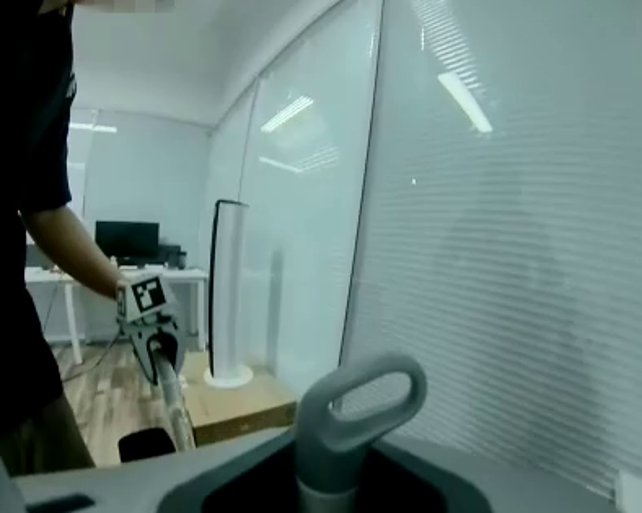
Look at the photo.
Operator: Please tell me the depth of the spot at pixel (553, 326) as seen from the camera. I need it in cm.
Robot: 35.3
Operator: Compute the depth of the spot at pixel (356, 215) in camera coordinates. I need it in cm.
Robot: 81.2
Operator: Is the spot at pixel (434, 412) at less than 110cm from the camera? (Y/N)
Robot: Y
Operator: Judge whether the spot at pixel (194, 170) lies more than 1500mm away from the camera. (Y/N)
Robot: Y
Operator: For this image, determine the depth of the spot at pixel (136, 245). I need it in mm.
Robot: 2221
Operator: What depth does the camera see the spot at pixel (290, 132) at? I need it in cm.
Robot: 122.6
